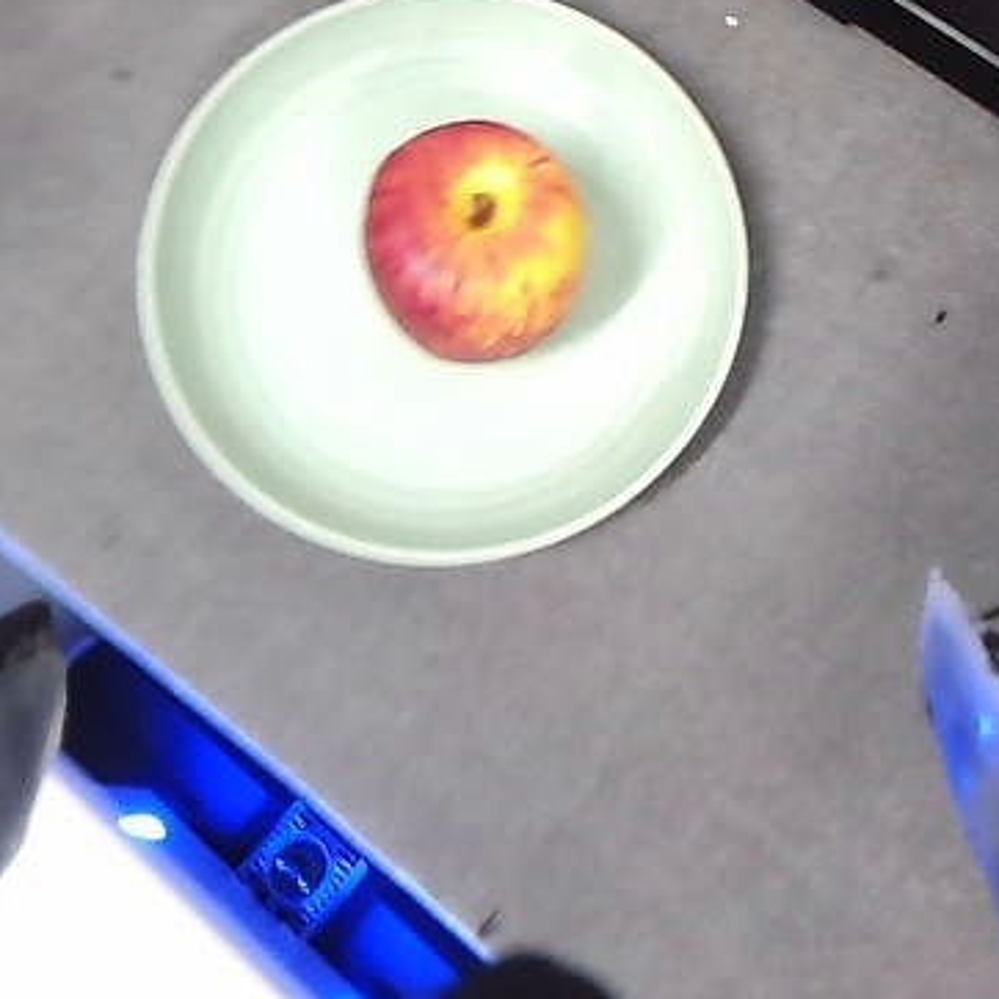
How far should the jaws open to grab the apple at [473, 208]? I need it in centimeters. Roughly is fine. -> 7 cm
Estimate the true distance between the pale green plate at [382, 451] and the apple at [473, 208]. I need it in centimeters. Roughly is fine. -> 10 cm
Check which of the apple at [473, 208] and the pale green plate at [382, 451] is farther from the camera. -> the pale green plate
